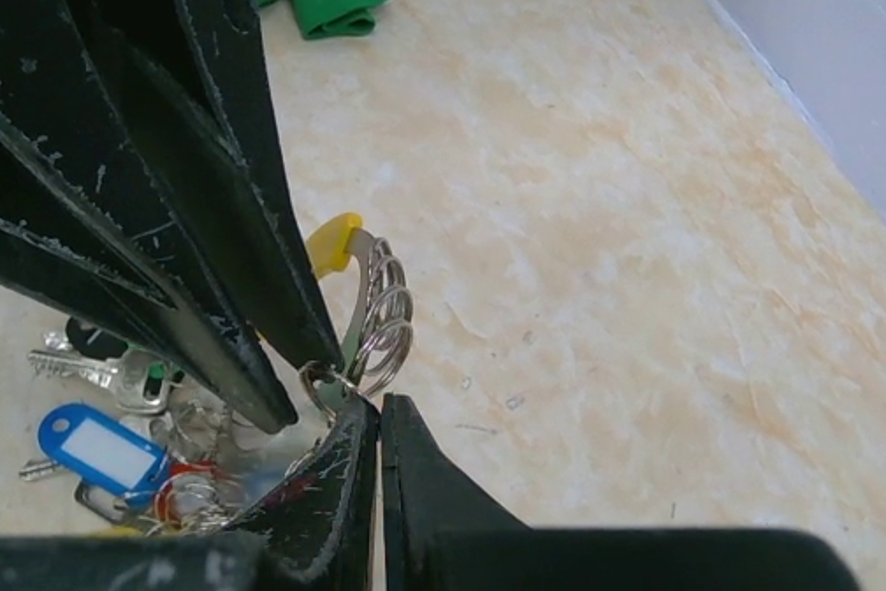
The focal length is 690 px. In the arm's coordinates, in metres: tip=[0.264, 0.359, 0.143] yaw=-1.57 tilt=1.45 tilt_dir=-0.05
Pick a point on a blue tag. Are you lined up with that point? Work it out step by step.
Blue tag: pixel (83, 440)
Spot straight below the gripper: (260, 550)
Error right in the picture ≈ -0.067 m
Error up in the picture ≈ 0.031 m
Picture right, in the arm's axes = (cos(yaw), sin(yaw)) = (cos(-1.57), sin(-1.57)) = (0.001, -1.000)
Picture up, in the arm's axes = (-sin(yaw), cos(yaw)) = (1.000, 0.001)
Move = error right · picture right + error up · picture up = -0.067 · (0.001, -1.000) + 0.031 · (1.000, 0.001) = (0.031, 0.067) m
New position = tip + move = (0.264, 0.359) + (0.031, 0.067) = (0.295, 0.426) m
Length of the move = √(0.031² + 0.067²) = 0.074 m
Lined up (within 0.02 m)? 0.074 ≥ 0.02, so no
